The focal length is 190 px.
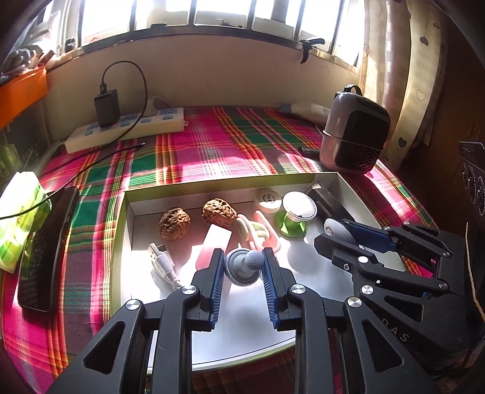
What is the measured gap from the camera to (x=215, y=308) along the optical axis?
7.5 cm

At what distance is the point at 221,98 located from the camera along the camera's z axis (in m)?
0.417

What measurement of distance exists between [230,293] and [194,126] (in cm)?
30.7

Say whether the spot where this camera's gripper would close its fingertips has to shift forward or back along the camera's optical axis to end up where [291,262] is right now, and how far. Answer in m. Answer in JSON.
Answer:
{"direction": "forward", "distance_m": 0.029}

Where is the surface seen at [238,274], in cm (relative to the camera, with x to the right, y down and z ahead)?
(-0.2, 4.1, 10.7)

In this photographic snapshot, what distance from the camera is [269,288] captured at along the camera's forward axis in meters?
0.085

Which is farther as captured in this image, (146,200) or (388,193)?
(388,193)

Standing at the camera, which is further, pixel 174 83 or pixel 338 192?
pixel 174 83

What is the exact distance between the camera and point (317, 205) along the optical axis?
18.8 centimetres

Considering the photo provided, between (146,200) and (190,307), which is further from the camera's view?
(146,200)

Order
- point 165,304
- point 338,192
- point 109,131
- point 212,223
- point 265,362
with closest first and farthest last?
point 165,304, point 265,362, point 212,223, point 338,192, point 109,131

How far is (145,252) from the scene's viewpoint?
144mm

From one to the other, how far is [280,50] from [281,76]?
8.0cm

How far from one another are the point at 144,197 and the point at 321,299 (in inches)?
6.32

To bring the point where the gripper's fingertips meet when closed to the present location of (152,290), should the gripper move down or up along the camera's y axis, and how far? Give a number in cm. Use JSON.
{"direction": "down", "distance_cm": 3.1}

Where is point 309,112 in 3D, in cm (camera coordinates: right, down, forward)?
(16.8, -23.3, 40.5)

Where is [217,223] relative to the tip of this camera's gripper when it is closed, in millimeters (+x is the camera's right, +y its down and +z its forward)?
(-21, -20, 25)

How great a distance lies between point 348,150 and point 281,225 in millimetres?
170

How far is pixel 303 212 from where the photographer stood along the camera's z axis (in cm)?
16.0

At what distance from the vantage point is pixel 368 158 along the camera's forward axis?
0.251 m

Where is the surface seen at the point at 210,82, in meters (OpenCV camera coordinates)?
(-0.076, -0.299, 0.378)

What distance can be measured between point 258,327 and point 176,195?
13.3cm

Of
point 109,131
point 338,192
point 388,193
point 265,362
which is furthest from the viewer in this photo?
point 388,193

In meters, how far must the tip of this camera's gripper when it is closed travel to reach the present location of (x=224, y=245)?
0.016

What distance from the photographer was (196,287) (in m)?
0.079

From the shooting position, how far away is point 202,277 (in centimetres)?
9.0

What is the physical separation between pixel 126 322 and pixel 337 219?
189mm
